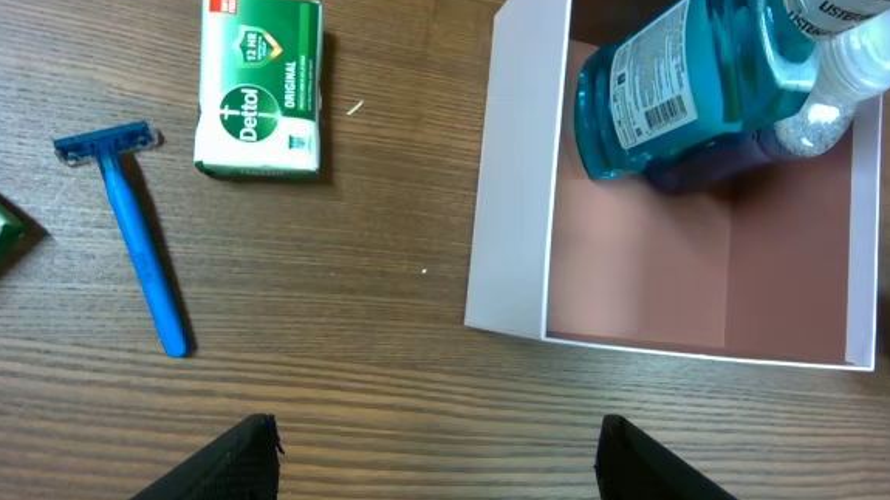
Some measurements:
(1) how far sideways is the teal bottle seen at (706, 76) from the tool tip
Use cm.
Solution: right by 11.8
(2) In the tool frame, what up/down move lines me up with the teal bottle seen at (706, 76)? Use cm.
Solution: up by 4.9
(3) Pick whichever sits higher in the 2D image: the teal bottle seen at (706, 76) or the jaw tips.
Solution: The teal bottle seen at (706, 76)
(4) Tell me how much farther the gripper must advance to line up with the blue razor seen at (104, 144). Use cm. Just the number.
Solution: 16.1
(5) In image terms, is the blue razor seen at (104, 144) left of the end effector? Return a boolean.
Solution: True
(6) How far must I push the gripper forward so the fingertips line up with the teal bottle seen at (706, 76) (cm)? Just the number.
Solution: 16.3
